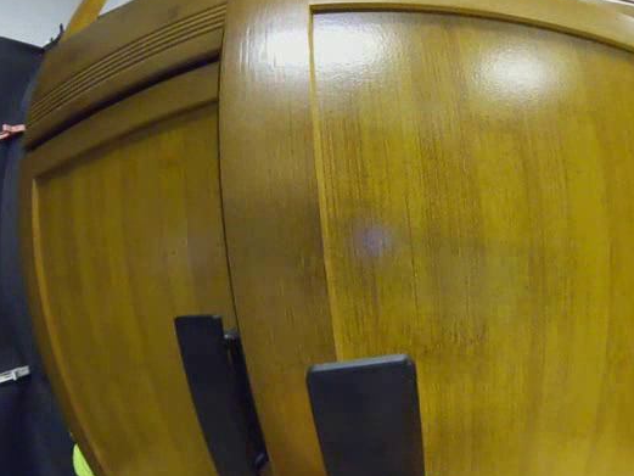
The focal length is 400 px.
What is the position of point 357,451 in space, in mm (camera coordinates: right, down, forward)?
(10, 69, 96)

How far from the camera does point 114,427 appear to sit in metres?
0.277

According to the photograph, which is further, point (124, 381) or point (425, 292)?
point (124, 381)

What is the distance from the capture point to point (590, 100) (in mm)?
145

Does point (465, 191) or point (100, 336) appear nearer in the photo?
point (465, 191)

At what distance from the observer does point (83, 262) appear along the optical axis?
270mm

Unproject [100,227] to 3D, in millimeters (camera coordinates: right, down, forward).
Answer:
(-164, -18, 262)

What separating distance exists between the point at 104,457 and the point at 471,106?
444 millimetres

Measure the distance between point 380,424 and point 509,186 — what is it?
0.402 ft

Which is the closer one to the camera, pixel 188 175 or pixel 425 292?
pixel 425 292

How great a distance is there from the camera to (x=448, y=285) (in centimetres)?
15.6

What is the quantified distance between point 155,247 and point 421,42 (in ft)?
0.672

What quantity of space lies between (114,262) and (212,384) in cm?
13.5

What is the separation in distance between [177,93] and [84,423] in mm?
340

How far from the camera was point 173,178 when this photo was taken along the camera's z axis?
237 mm

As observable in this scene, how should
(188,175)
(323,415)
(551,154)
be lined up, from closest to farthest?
1. (323,415)
2. (551,154)
3. (188,175)

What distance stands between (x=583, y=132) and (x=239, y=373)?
8.76 inches

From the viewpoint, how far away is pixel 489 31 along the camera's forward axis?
154 mm

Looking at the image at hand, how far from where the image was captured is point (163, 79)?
0.832 feet

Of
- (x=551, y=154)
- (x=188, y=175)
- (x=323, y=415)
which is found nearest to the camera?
(x=323, y=415)

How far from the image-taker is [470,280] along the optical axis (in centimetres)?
15.5

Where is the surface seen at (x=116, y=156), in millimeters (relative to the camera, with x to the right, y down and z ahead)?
(-149, -75, 256)

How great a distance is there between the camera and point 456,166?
6.10 inches
